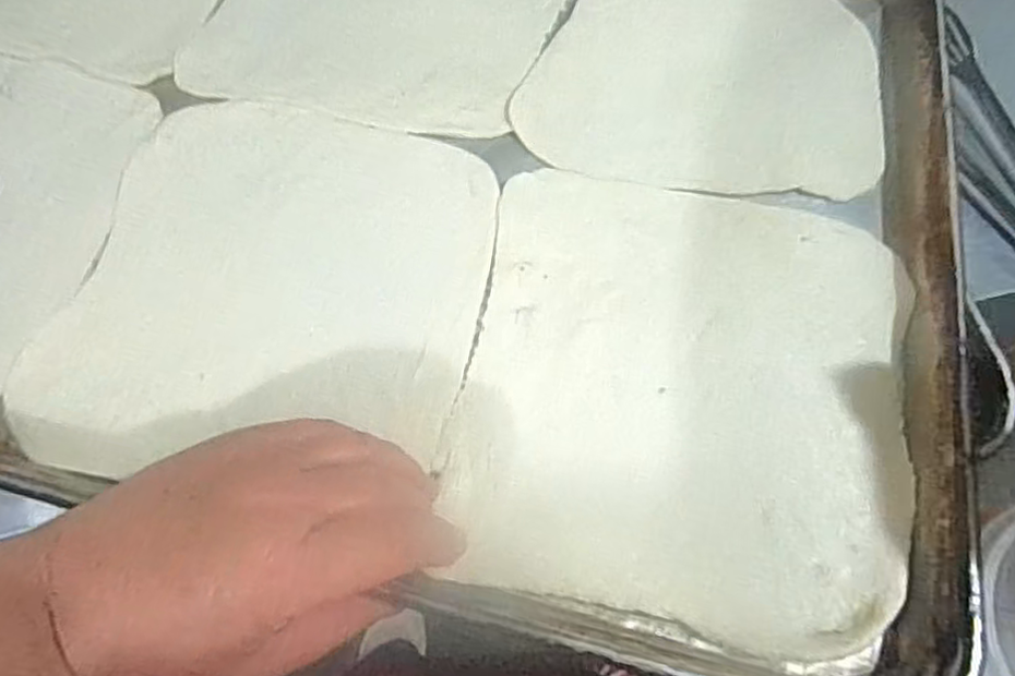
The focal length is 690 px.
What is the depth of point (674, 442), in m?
0.30
